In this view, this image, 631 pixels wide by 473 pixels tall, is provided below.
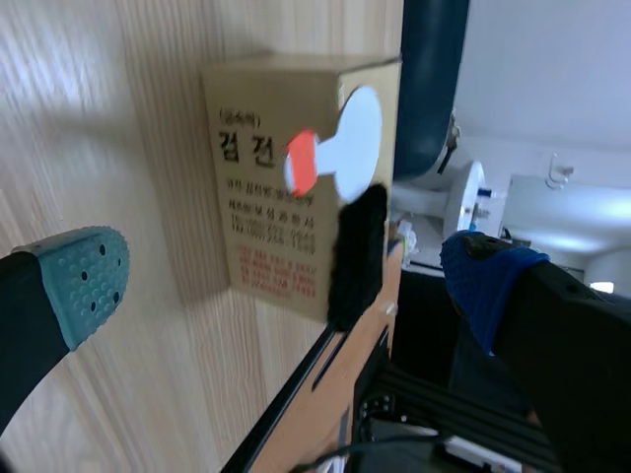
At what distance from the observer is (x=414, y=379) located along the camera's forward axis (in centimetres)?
88.4

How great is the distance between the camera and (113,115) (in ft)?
0.669

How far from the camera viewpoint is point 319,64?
230mm

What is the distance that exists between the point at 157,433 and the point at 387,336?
723 mm

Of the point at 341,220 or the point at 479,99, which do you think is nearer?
the point at 341,220

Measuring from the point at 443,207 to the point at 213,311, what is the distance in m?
2.475

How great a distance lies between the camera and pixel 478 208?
2.641 m

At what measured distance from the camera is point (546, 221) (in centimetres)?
274.1

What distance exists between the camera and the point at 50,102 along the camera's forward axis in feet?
0.575

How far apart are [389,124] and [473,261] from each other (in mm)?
203

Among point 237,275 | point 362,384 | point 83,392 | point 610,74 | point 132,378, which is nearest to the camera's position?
point 83,392

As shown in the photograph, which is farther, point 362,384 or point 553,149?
point 553,149

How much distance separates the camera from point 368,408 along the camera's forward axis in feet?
2.954

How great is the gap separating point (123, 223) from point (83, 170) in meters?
0.040

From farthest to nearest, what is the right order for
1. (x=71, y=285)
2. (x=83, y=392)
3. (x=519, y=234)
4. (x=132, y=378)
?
(x=519, y=234) → (x=132, y=378) → (x=83, y=392) → (x=71, y=285)

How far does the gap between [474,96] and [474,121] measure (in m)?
0.295

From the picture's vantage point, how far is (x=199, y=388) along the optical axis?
33.2 centimetres

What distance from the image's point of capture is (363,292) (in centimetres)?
27.0

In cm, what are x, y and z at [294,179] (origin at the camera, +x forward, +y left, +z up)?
(19.6, 1.4, 2.7)

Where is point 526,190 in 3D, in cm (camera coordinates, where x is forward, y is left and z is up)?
(264.6, -142.0, 29.9)

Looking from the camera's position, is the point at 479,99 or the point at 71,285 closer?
the point at 71,285

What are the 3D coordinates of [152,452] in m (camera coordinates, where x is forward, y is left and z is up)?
(0.298, 0.132, -0.171)

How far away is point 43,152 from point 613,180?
9.603 feet
